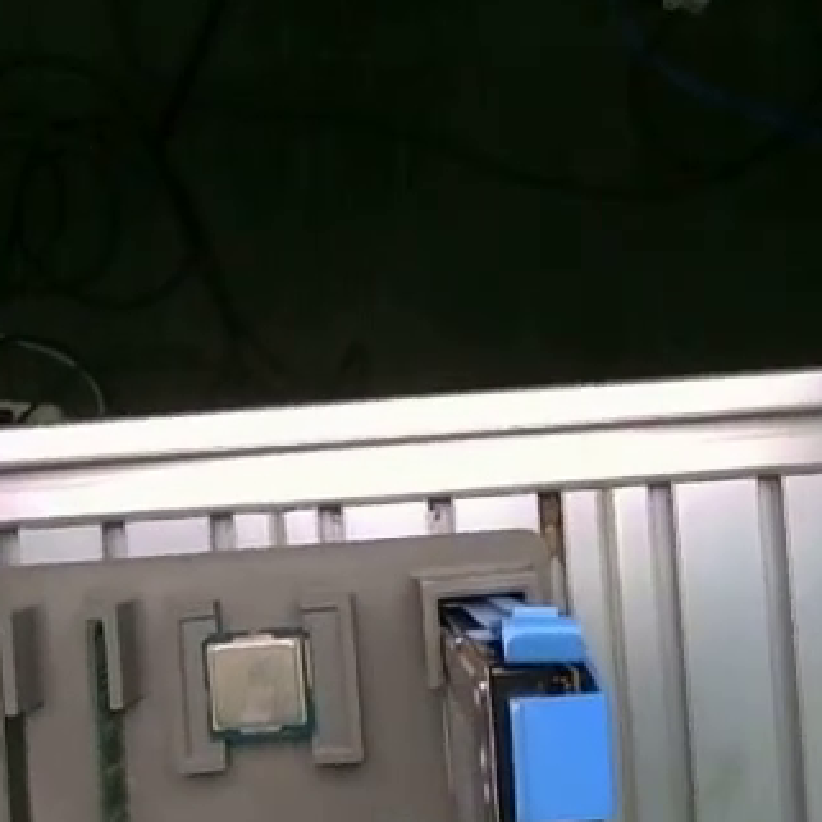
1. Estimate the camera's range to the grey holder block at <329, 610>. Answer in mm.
351 mm.
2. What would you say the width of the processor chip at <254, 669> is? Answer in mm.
34 mm.
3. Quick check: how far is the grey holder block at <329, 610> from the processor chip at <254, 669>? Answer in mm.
32 mm.
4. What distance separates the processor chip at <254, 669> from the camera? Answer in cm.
34.8 cm.
